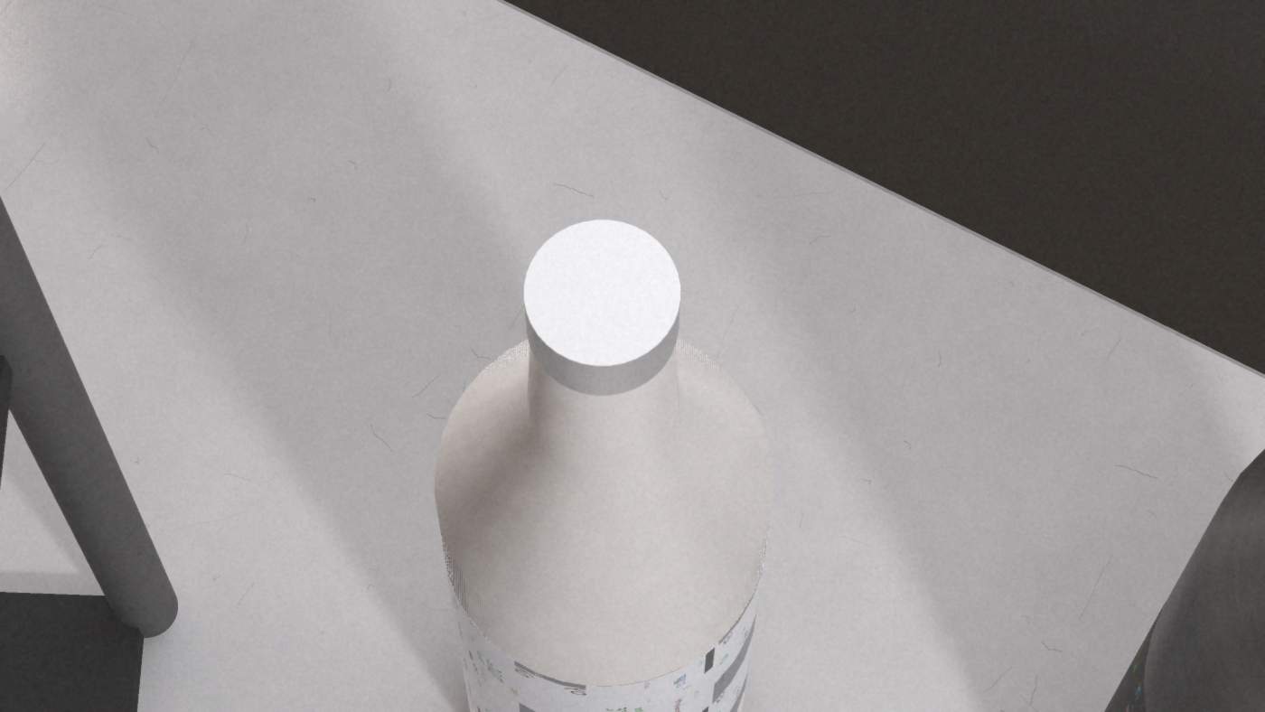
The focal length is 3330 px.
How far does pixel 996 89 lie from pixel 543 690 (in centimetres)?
73.6

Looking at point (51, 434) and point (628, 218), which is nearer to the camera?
point (51, 434)

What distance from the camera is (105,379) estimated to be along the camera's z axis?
3.120ft

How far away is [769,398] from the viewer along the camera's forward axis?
0.950 meters

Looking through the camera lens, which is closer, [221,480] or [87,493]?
[87,493]

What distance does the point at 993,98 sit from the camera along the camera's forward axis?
1477mm

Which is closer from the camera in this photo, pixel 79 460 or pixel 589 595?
pixel 589 595

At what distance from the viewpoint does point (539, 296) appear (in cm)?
63.7

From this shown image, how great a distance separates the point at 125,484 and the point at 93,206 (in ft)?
0.538

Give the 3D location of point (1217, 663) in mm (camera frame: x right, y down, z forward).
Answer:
(120, 63, 682)

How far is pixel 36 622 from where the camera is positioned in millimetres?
915

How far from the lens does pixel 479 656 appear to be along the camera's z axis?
31.38 inches

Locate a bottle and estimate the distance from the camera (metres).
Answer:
(604, 498), 0.697 metres

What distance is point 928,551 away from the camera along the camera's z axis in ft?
3.065

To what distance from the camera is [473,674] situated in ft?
2.715

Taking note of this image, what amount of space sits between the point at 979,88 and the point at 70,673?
26.55 inches

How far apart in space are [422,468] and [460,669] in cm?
6.0

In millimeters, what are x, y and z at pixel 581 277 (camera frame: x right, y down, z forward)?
(-10, -15, 639)
